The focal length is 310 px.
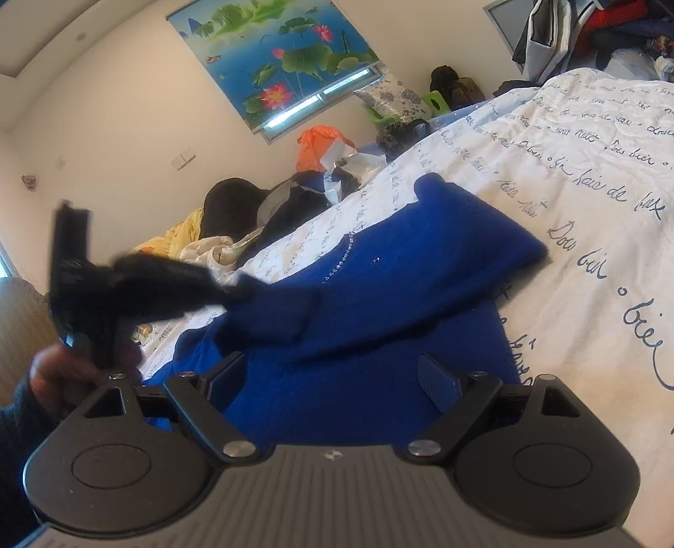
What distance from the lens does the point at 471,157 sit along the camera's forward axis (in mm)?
399

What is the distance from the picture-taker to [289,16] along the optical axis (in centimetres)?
184.5

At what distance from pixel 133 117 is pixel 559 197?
2.600 m

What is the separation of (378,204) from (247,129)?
1983 mm

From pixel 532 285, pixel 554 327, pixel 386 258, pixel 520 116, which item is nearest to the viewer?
pixel 554 327

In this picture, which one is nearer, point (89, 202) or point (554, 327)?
point (554, 327)

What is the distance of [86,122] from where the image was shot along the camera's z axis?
1666 mm

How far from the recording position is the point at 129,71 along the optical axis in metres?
1.659

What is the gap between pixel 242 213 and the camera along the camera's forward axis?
3.460 feet

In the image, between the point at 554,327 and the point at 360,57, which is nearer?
the point at 554,327

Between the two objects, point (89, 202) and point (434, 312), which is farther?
point (89, 202)

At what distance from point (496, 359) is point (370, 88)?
247.4 centimetres

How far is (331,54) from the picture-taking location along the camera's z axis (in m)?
2.035

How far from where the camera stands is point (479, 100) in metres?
2.027

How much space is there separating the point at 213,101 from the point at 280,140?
1.987 feet

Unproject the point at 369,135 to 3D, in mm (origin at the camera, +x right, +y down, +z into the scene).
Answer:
(283, -1159, 2294)

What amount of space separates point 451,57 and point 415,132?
6.517 feet

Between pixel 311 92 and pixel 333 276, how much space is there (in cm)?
227.1

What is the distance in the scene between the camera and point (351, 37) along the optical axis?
2.021 metres

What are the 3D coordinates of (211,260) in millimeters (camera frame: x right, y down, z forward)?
(-347, -64, 850)

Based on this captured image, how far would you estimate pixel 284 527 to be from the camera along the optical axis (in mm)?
36

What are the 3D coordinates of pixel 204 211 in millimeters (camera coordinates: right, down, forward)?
(-468, -257, 1056)

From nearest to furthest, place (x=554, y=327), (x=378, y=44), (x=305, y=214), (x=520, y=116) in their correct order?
(x=554, y=327), (x=520, y=116), (x=305, y=214), (x=378, y=44)
